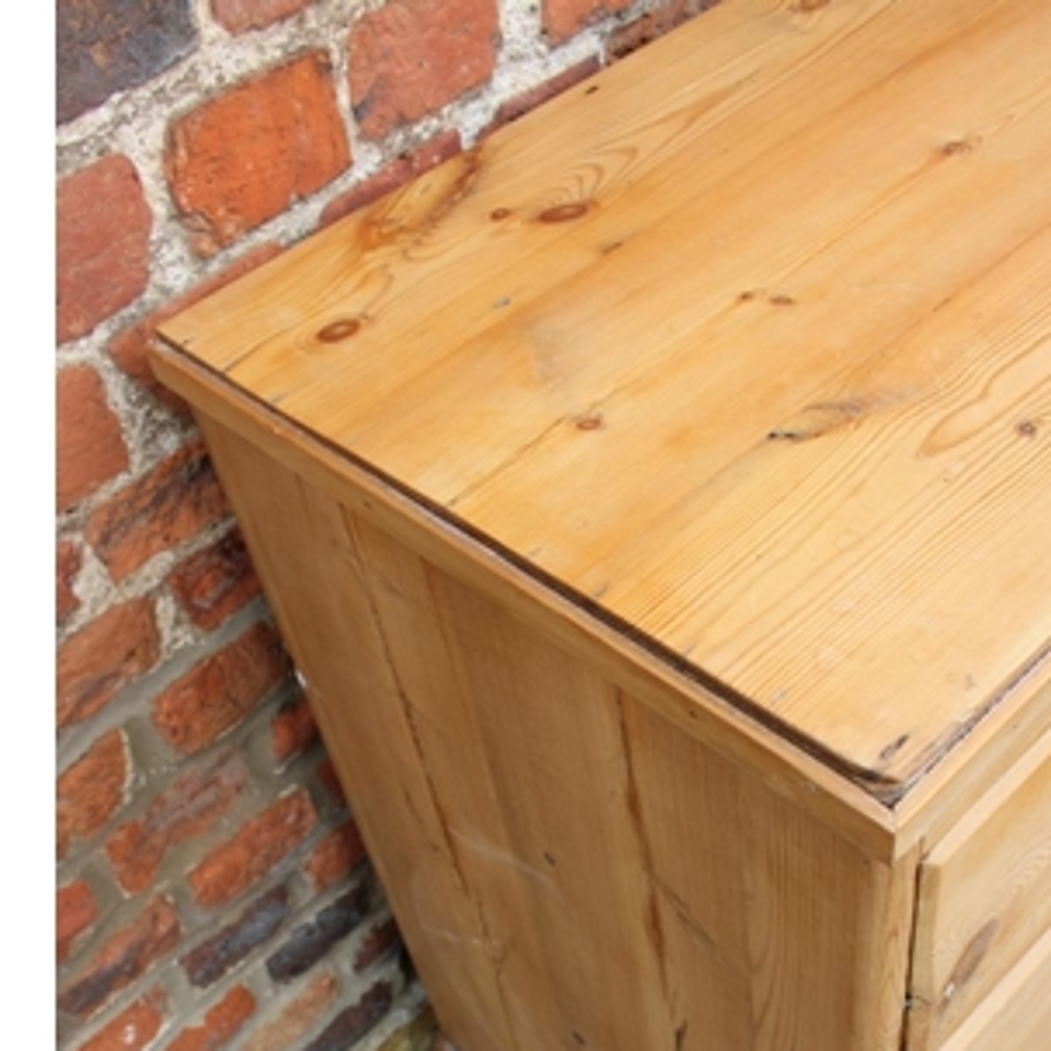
**What's the camera's distance to the surface at (941, 480) in feet?**
4.4 feet or so.

**How far does the camera sit from the brick at (254, 150) in feet?**
Around 4.8 feet.

**What distance separates the surface at (501, 254) from the camera in feet?**
Around 4.9 feet.

